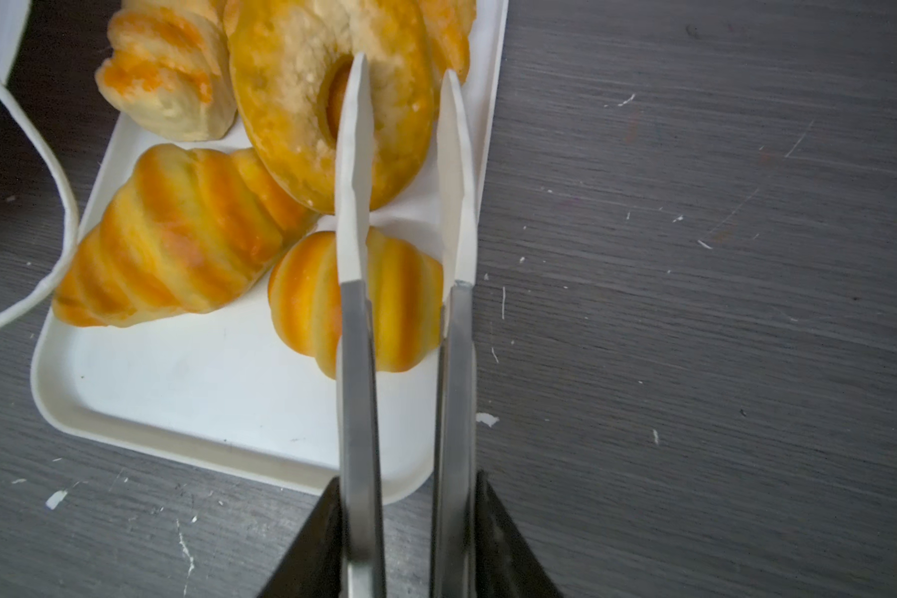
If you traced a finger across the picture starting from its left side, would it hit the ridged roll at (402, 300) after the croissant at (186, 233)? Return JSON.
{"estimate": "yes"}
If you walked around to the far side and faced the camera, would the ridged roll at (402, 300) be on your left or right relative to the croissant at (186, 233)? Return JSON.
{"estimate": "left"}
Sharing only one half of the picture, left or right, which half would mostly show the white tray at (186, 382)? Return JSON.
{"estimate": "left"}
